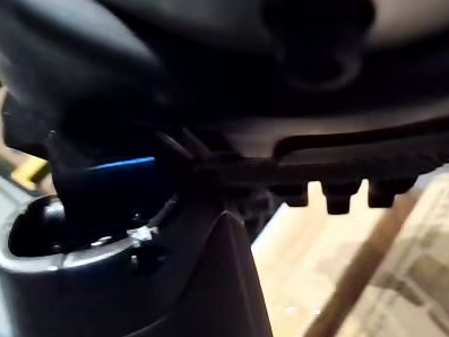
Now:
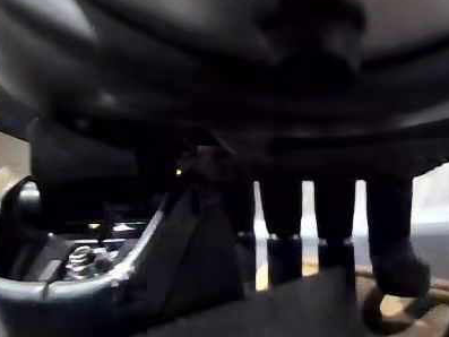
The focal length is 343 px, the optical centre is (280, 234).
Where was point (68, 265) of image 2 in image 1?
on the gripper
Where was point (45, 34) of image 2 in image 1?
on the gripper
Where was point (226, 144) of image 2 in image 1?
on the gripper
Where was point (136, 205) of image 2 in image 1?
moved
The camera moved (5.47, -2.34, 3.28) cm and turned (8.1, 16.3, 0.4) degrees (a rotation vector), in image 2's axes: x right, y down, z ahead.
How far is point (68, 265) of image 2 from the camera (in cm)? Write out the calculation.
Match in image 1: it moves with the camera, so can't triangulate
Depth by eye ≈ 6.0 cm
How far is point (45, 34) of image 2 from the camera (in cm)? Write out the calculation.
Match in image 1: it moves with the camera, so can't triangulate
Depth by eye ≈ 5.2 cm
